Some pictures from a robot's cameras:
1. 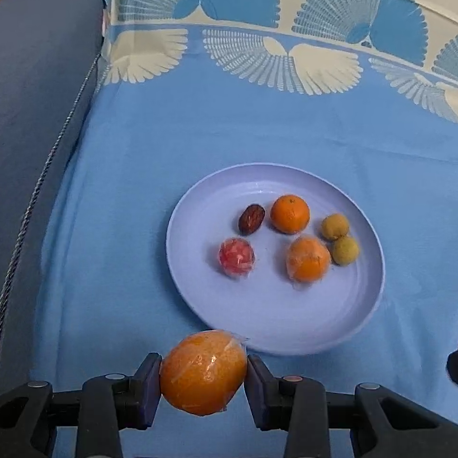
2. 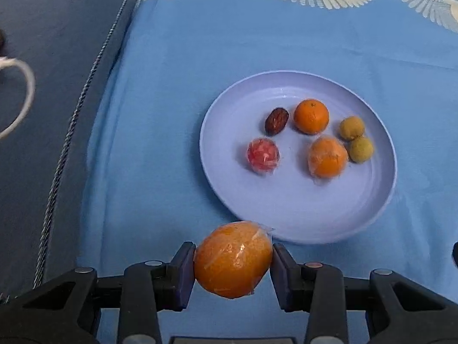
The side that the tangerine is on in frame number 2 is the right.
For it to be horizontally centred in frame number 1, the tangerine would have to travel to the left.
